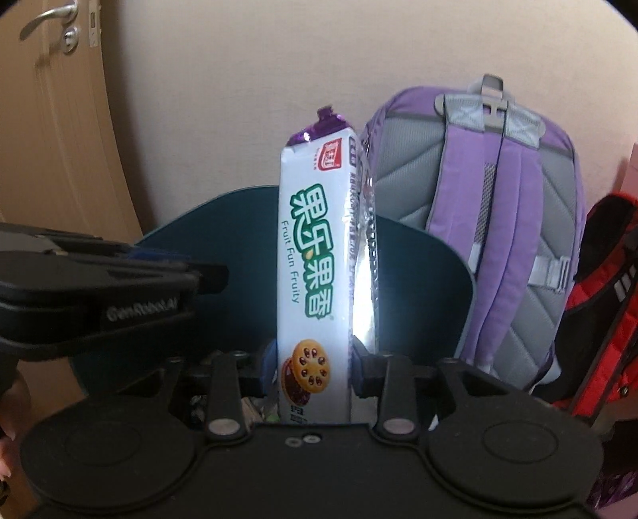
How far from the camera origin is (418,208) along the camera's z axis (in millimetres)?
338

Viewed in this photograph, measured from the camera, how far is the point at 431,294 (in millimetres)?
217

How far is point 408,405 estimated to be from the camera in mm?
65

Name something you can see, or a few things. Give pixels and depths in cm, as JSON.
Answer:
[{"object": "cookie packet", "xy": [319, 255], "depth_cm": 11.8}]

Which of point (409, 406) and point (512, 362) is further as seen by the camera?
point (512, 362)

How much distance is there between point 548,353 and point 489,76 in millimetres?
383

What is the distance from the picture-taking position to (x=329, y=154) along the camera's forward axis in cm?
12.2

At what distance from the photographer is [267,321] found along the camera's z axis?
1.174 feet

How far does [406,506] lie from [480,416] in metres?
0.031

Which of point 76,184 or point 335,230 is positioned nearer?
point 335,230

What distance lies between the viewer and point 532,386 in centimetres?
31.4

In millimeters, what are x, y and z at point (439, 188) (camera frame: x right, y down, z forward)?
(133, -87, 284)

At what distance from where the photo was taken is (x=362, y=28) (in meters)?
0.323

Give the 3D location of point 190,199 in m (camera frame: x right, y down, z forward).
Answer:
(-0.279, -0.165, 0.626)

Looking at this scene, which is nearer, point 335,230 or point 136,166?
point 335,230

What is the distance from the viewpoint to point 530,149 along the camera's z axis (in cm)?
26.4

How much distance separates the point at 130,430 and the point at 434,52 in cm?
49.1

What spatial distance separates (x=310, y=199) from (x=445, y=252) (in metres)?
0.120
